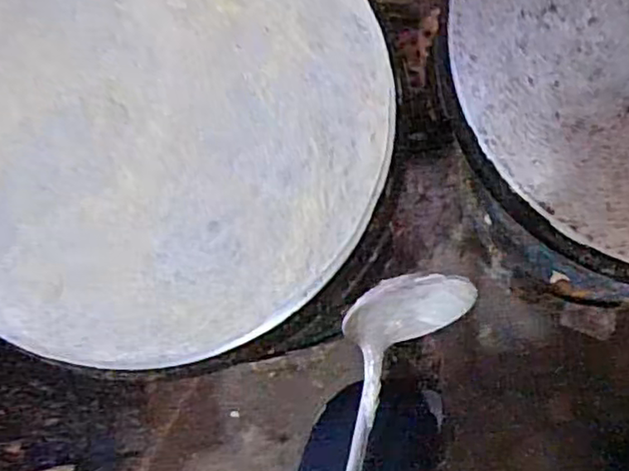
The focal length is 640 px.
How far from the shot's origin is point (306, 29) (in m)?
0.537

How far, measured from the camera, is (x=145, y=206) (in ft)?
1.728

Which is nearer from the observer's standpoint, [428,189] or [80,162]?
[80,162]

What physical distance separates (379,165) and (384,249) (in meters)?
0.067

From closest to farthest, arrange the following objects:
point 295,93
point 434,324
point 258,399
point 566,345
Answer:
point 434,324, point 295,93, point 566,345, point 258,399

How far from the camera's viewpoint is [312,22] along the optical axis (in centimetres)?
53.7

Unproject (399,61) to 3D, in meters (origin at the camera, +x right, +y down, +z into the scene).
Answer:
(0.155, -0.299, 1.147)

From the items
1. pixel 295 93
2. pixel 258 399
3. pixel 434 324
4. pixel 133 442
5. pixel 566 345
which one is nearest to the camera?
pixel 434 324

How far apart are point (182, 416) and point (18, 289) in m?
0.748

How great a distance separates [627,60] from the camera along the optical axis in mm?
471

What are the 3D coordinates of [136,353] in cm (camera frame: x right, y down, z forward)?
(-12.9, 9.2, 51.7)

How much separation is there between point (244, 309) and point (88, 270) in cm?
12.1

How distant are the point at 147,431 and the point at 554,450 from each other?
25.81 inches

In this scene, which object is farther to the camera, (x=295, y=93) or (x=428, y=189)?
(x=428, y=189)

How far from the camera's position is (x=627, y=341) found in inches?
40.81

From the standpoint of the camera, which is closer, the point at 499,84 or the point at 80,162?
the point at 499,84

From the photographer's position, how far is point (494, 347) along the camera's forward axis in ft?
3.545

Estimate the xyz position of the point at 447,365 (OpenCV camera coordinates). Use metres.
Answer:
(0.230, 0.225, 1.070)

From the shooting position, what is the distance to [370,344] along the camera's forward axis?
47.0 cm

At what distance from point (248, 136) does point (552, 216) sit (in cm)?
23.9

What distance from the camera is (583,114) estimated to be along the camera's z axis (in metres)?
0.470

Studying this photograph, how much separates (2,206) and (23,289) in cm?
6.9

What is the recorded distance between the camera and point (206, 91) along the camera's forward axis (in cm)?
53.4
